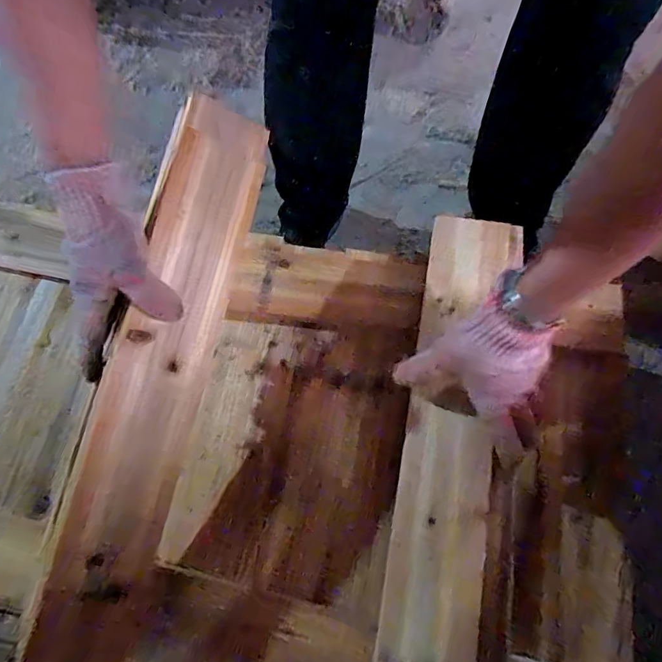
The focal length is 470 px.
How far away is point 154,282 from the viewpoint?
0.394m

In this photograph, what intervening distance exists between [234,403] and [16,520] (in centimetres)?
25.7

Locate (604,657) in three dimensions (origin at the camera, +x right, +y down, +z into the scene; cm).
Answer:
(25.5, 30.6, 45.8)

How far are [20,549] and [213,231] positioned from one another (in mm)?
385

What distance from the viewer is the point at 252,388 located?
53.8cm

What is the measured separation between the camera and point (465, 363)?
421 mm

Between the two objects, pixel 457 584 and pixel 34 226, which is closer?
pixel 457 584

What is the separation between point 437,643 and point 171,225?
0.431 metres

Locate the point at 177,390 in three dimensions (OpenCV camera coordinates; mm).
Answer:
(-137, 52, 409)

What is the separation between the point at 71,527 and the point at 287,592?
0.728 feet

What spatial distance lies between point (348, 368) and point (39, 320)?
388mm

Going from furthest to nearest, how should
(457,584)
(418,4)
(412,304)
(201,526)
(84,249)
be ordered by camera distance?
(418,4) > (412,304) > (201,526) > (457,584) > (84,249)

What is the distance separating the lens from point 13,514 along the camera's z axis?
47.7 centimetres

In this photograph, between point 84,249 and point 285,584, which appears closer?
point 84,249

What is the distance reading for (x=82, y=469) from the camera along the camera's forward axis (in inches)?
14.68

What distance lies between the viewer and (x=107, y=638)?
407 millimetres

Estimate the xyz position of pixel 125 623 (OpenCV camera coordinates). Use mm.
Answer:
(-189, 268, 419)

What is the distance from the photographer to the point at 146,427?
39.4cm

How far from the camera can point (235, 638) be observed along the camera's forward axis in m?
0.445

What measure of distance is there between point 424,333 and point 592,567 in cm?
28.9

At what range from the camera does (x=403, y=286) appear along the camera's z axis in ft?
1.880

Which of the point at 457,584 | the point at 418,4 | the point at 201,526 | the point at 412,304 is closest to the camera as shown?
the point at 457,584

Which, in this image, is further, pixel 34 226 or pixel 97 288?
pixel 34 226
